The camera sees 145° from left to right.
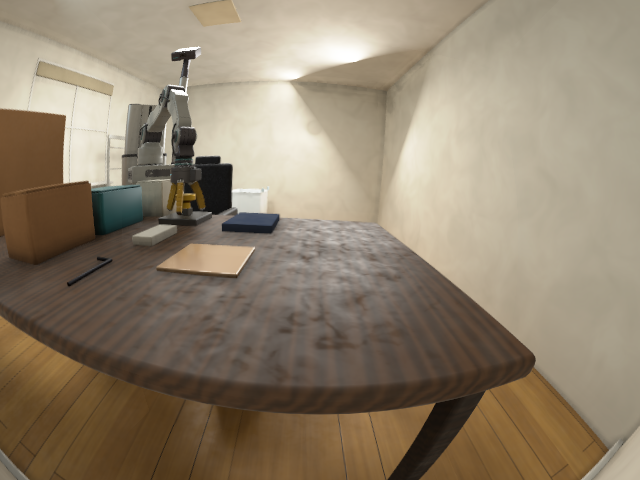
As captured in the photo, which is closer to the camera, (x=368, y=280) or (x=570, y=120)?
(x=368, y=280)

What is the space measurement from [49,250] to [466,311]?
2.622 feet

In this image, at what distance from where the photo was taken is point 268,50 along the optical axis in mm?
2712

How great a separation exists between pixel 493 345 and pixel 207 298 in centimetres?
35.9

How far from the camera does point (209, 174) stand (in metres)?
2.076

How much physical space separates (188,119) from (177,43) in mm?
2935

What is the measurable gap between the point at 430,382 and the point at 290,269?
0.296 m

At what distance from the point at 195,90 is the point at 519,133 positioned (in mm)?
5072

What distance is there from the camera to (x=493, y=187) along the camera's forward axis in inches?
61.20

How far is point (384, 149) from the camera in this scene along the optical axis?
4.333 m

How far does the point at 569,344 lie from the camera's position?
77.1cm

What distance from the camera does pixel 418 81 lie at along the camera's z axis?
8.937ft

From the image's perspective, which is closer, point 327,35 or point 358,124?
point 327,35

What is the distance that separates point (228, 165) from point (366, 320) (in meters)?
2.122

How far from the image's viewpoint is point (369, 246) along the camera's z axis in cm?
60.4

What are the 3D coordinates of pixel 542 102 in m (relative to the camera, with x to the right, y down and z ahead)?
(1.361, -0.841, 0.948)

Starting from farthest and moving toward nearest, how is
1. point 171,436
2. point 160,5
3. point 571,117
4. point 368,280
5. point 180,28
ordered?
1. point 180,28
2. point 160,5
3. point 571,117
4. point 171,436
5. point 368,280

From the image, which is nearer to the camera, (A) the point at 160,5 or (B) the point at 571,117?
(B) the point at 571,117

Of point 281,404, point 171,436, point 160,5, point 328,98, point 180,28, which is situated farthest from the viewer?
point 328,98

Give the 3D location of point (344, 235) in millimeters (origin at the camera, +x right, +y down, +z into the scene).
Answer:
(68, -12, 697)

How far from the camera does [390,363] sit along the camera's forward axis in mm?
211

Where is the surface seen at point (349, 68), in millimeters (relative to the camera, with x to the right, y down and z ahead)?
(454, -2642, 3254)

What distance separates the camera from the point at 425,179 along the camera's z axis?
2.733 m
